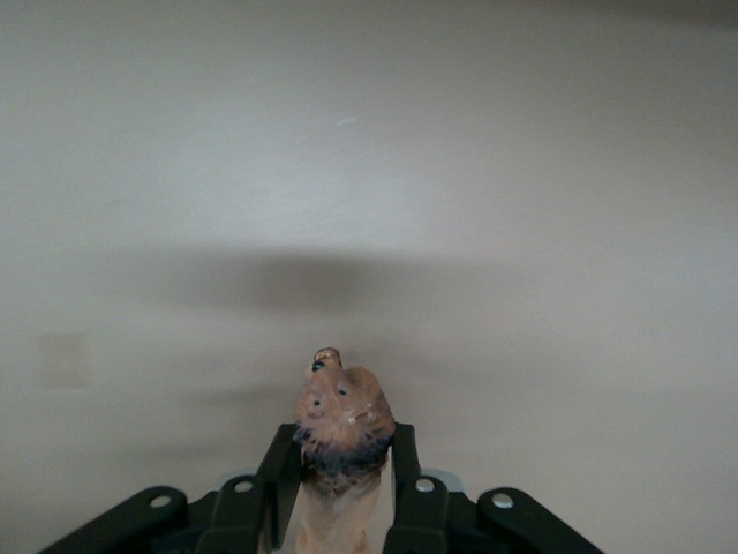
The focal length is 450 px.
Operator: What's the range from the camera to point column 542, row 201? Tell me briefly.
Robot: Close to 9.8 inches.
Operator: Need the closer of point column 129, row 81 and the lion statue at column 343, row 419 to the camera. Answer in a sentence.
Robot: The lion statue at column 343, row 419 is closest.
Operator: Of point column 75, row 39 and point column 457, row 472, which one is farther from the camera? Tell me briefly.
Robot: Point column 457, row 472, I'd say.
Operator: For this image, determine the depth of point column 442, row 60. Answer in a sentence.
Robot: The depth is 9.2 inches.
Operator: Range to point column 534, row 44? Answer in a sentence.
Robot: Its depth is about 9.4 inches.
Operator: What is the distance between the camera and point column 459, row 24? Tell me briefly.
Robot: Close to 9.2 inches.
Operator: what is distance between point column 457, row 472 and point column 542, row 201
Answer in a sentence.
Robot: I get 6.4 inches.
